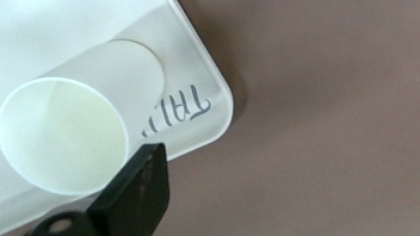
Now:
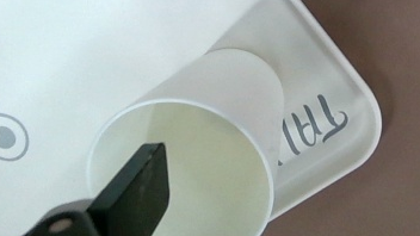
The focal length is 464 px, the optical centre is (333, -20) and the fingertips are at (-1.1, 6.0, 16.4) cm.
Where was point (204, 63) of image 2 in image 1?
[102, 51]
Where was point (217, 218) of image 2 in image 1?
[89, 164]
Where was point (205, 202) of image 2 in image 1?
[83, 152]
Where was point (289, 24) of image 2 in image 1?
[176, 29]
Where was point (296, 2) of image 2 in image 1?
[181, 16]
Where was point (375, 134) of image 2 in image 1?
[226, 120]
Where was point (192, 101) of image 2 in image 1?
[84, 84]
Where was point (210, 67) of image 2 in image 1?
[105, 55]
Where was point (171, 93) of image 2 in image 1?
[70, 74]
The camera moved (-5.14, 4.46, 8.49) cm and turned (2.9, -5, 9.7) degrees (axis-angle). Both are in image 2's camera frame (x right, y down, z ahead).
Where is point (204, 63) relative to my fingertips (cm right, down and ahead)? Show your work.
Same point in image 1: (102, 51)
Lens distortion: small
Corrected for the turn = (102, 51) rotated by (-2.9, 5, -9.7) degrees = (165, 106)
Disparity in y = 106 - 63 = 43 px
Pixels from centre = 106 - (-20) = 126 px
Depth = (focal length * move down - pixels from centre * move ahead) / disparity = (464 * 4.46 - 126 * 8.49) / 43 = (2069.44 - 1069.74) / 43 = 999.7 / 43 = 23.2 cm
Right of the camera = (x - centre x) * depth / focal length = (204 - 333) * 23.2 / 464 = -6.4 cm
Down from the camera = (y - centre y) * depth / focal length = (63 - (-20)) * 23.2 / 464 = 4.1 cm
From the fingertips = (right, down, depth) - fingertips = (-6.4, 4.1, 23.2) - (-1.1, 6.0, 16.4) = (-5.3, -1.9, 6.8) cm
Between the fingers? no
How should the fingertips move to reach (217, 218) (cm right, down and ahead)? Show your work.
Same point in image 1: (89, 164)
Lens distortion: small
Corrected for the turn = (89, 164) rotated by (-2.9, 5, -9.7) degrees = (169, 219)
Disparity in x = 169 - 217 = -48 px
Pixels from centre = 169 - 333 = -164 px
Depth = (focal length * move right - pixels from centre * move ahead) / disparity = (464 * (-5.14) - (-164) * 8.49) / (-48) = (-2384.96 - (-1392.36)) / (-48) = -992.6 / (-48) = 20.7 cm
Right of the camera = (x - centre x) * depth / focal length = (217 - 333) * 20.7 / 464 = -5.2 cm
Down from the camera = (y - centre y) * depth / focal length = (218 - (-20)) * 20.7 / 464 = 10.6 cm
From the fingertips = (right, down, depth) - fingertips = (-5.2, 10.6, 20.7) - (-1.1, 6.0, 16.4) = (-4.1, 4.6, 4.3) cm
Between the fingers? no
